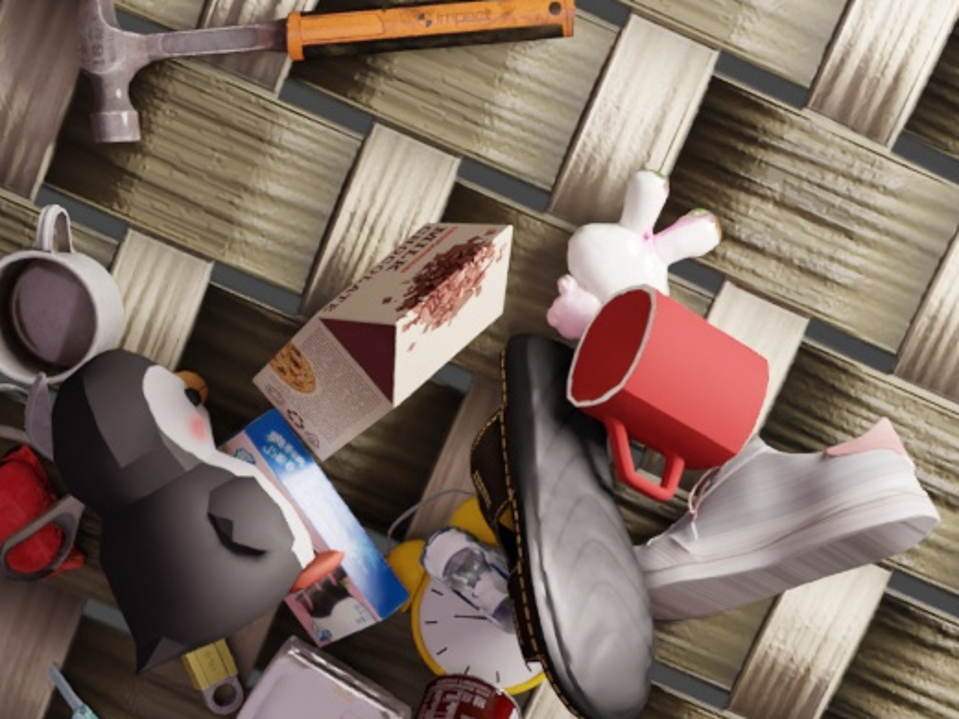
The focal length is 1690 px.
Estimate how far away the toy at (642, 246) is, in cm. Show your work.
Endpoints: (564, 340), (700, 209)
True size ≈ 12.2 cm
Size in pixels = √((700 − 564)² + (340 − 209)²) = 189 px
Distance = focal length × true size ÷ size in pixels = 1690 × 12.2 ÷ 189 = 109.1 cm
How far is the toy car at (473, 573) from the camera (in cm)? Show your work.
Endpoints: (421, 556), (513, 620)
True size ≈ 7.3 cm
Size in pixels = √((513 − 421)² + (620 − 556)²) = 112 px
Distance = focal length × true size ÷ size in pixels = 1690 × 7.3 ÷ 112 = 110.2 cm
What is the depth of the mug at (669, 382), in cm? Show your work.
Endpoints: (577, 345), (742, 448)
True size ≈ 12.3 cm
Size in pixels = √((742 − 577)² + (448 − 345)²) = 195 px
Distance = focal length × true size ÷ size in pixels = 1690 × 12.3 ÷ 195 = 106.6 cm
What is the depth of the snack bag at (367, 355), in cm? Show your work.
Endpoints: (286, 420), (511, 227)
True size ≈ 17.8 cm
Size in pixels = √((511 − 286)² + (420 − 227)²) = 296 px
Distance = focal length × true size ÷ size in pixels = 1690 × 17.8 ÷ 296 = 101.6 cm
